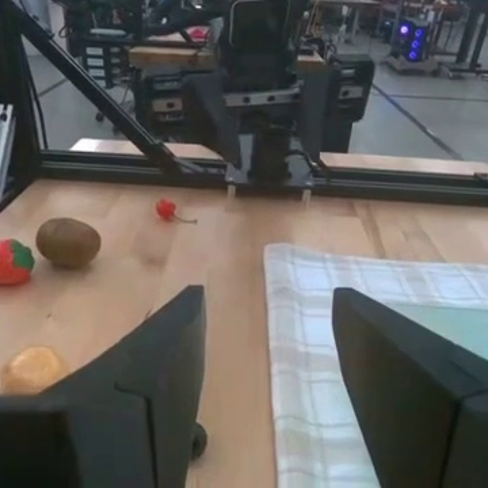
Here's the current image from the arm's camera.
[INFO] lens-to-kiwi at (67,237) distance (cm): 44.2
[INFO] the kiwi at (67,237) width (real) (cm): 6.3
